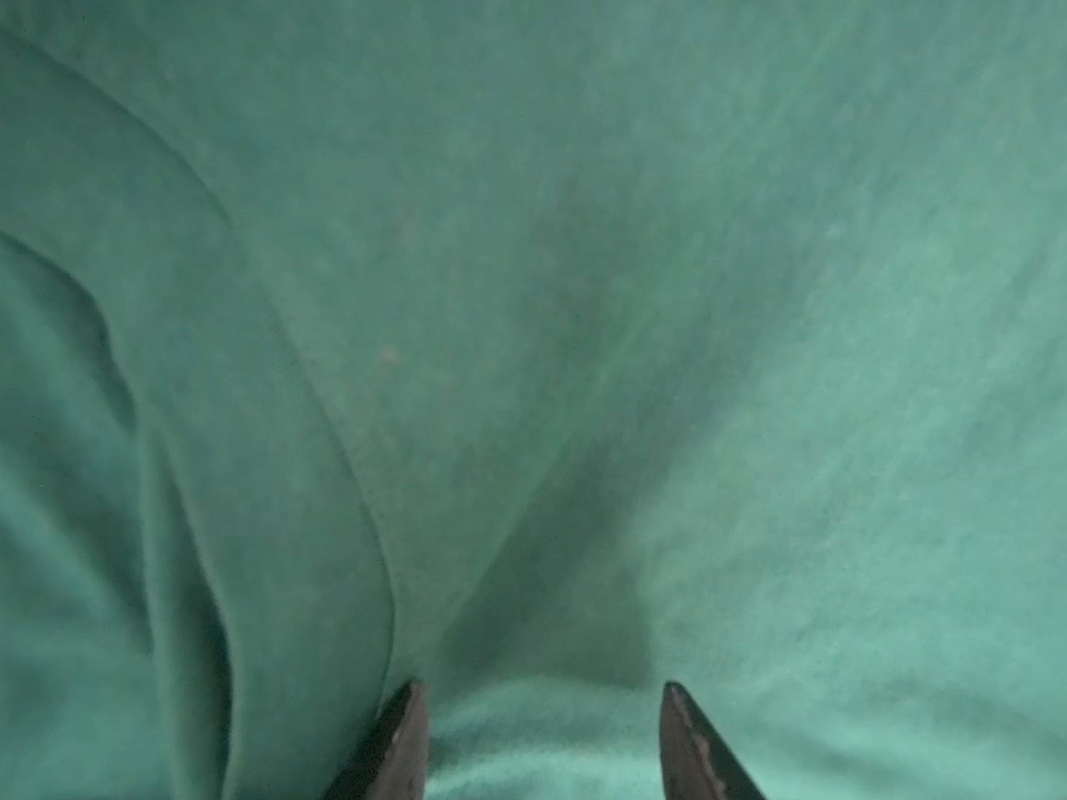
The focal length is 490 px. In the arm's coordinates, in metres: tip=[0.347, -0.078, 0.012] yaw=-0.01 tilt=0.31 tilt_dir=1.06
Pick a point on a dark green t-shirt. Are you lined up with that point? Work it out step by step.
Dark green t-shirt: pixel (545, 355)
Spot straight below the gripper: (526, 671)
Gap right in the image ≈ 0.004 m
Gap up in the image ≈ 0.064 m
Image right, in the arm's axes = (cos(yaw), sin(yaw)) = (cos(-0.01), sin(-0.01)) = (1.000, -0.010)
Image up, in the arm's axes = (-sin(yaw), cos(yaw)) = (0.010, 1.000)
Move = gap right * image right + gap up * image up = 0.004 * (1.000, -0.010) + 0.064 * (0.010, 1.000) = (0.005, 0.064) m
Goal = tip + move = (0.347, -0.078) + (0.005, 0.064) = (0.352, -0.014) m
Distance to move = sqrt(0.005^2 + 0.064^2) = 0.064 m
Lined up (within 0.02 m)? 0.064 >= 0.02, so no
